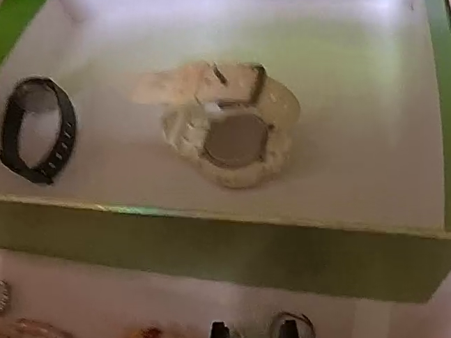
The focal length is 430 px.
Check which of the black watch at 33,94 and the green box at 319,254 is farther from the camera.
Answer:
the black watch
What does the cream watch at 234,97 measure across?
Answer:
0.068 m
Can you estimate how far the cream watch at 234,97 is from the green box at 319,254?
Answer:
0.073 m
